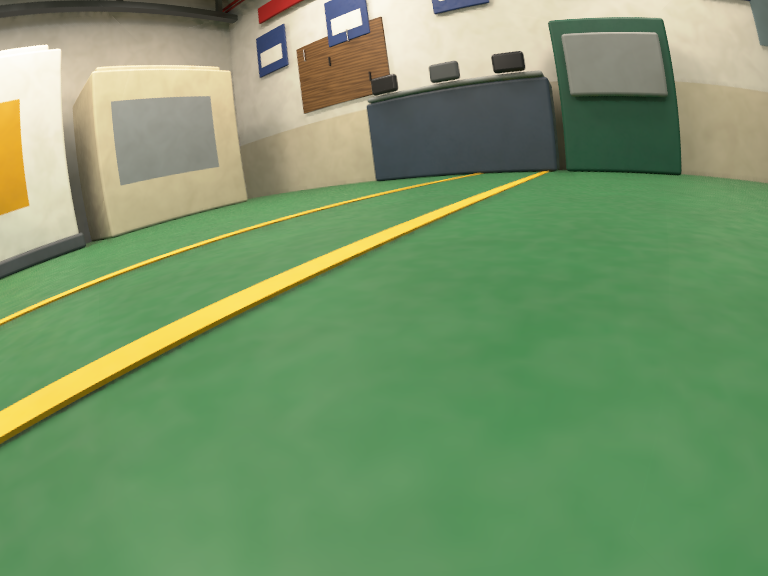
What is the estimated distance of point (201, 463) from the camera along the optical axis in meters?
0.197

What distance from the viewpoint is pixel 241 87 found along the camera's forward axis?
19.813ft

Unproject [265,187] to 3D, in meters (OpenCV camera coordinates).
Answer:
(-2.261, -1.917, 6.504)

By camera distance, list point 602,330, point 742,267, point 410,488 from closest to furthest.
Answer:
point 410,488, point 602,330, point 742,267

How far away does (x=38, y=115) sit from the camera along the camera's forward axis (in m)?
2.322

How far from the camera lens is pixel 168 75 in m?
3.636

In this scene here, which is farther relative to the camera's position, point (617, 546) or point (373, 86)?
point (373, 86)

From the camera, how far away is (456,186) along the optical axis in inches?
87.23

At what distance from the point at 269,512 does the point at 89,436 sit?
0.194 m

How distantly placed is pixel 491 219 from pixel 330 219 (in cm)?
62.0

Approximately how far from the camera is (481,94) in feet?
11.560

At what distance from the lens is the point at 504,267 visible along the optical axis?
20.06 inches

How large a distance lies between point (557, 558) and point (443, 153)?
4291 mm

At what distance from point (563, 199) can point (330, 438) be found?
4.176 ft

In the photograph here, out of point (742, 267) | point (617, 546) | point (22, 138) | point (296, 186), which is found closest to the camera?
point (617, 546)

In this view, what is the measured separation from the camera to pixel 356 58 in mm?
4667

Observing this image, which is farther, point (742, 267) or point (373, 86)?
point (373, 86)

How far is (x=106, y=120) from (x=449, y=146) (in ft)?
13.533

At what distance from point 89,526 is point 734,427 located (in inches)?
15.89

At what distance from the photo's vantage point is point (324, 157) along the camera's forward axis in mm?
5579

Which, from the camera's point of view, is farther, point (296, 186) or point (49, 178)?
point (296, 186)

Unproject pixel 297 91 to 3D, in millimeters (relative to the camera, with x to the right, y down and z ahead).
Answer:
(-1467, -3333, 5429)

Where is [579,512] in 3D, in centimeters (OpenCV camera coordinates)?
(9.4, 10.8, 13.4)
